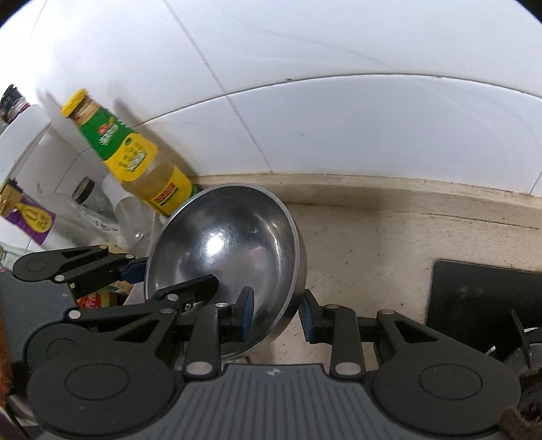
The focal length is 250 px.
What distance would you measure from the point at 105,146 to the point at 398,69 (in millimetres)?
299

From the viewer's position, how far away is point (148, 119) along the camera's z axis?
0.285 m

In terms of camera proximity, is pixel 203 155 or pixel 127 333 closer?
pixel 127 333

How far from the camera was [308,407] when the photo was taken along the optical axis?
0.143 feet

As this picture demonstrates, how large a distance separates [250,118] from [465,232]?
276mm

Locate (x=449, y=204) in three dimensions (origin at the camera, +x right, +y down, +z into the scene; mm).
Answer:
(201, -35, 235)

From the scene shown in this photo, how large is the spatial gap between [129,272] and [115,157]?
0.162 metres

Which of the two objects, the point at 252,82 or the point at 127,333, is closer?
the point at 127,333

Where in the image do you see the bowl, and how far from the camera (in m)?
(230,257), 0.172 m

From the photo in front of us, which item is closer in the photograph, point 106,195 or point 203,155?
point 203,155

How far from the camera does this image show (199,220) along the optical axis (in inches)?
6.85

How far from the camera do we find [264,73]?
0.622 ft

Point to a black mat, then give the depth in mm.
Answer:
[484,294], 189 mm

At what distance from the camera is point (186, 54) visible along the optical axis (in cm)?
18.3

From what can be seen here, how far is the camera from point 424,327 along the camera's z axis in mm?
72

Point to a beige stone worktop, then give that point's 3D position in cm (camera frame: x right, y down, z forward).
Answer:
(390, 244), at (13.2, 1.0, 26.5)

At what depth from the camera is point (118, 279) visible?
6.32 inches

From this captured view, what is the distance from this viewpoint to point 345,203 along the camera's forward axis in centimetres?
30.4

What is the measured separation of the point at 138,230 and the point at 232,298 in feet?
0.857

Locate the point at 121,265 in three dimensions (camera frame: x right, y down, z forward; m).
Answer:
(-0.111, 0.022, 0.161)
